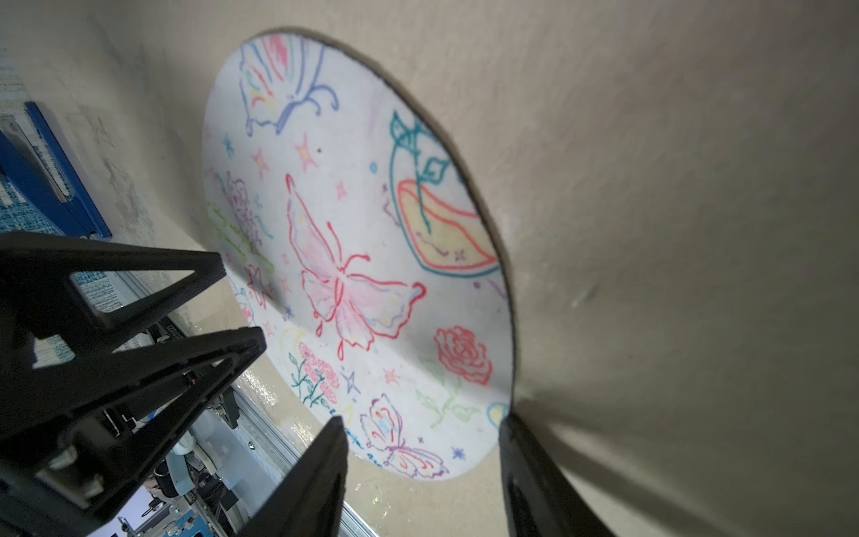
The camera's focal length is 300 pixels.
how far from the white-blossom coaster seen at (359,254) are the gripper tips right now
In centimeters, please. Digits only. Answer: 6.0
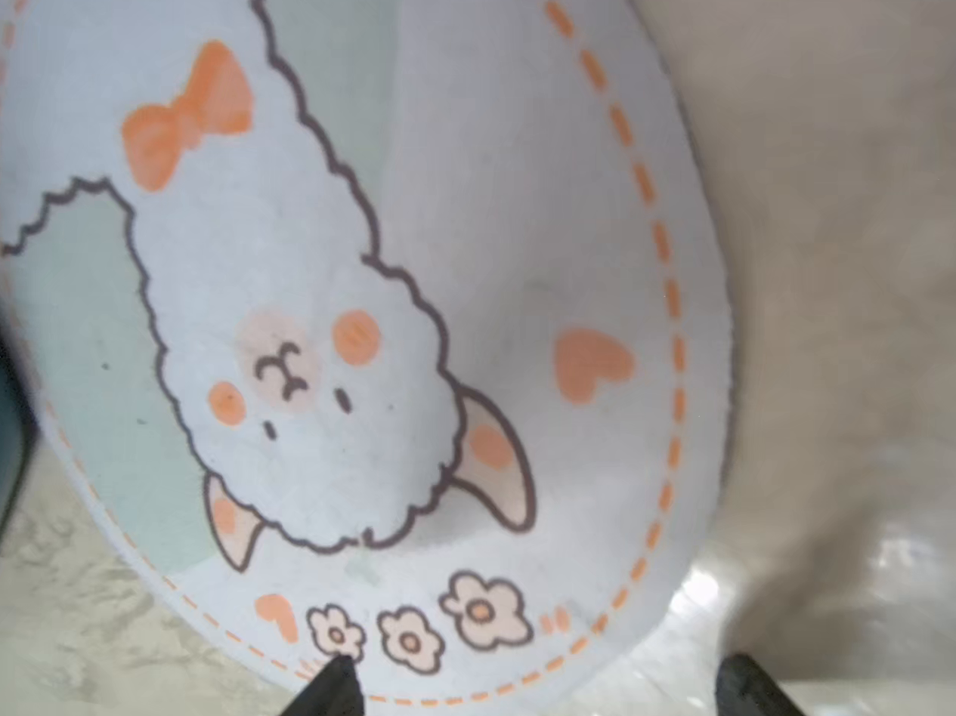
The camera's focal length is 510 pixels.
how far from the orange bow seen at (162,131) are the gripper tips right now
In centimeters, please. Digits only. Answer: 12.3
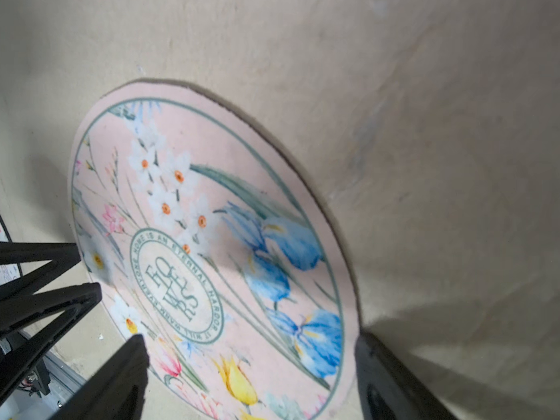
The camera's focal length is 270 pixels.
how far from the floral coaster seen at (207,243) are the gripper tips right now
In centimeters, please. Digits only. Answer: 4.4
